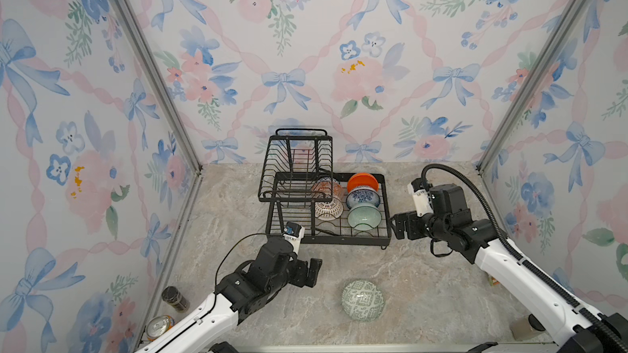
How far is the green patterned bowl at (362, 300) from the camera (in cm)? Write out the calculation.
Edge pixels: (348, 286), (377, 315)
True span ≈ 11.1 cm
Apparent span = √((377 − 348)² + (315 − 286)²) = 41 px
Focal length ≈ 300 px
Distance = focal length × true span / apparent span = 300 × 11.1 / 41 = 81.2 cm
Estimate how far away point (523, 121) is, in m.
1.036
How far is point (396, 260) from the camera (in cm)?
96.8
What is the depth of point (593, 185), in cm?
76.4
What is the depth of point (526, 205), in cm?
101.2
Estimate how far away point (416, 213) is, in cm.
72.9
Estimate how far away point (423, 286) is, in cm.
91.2
